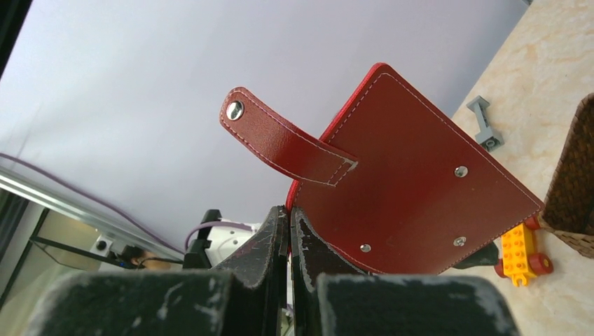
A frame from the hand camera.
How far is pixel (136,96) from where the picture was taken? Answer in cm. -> 69.9 cm
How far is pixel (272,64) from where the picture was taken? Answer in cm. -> 71.1 cm
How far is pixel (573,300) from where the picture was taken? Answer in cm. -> 35.5 cm
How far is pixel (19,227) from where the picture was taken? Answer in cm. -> 333.0 cm
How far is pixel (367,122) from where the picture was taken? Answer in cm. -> 13.7 cm
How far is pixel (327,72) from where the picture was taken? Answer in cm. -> 73.0 cm
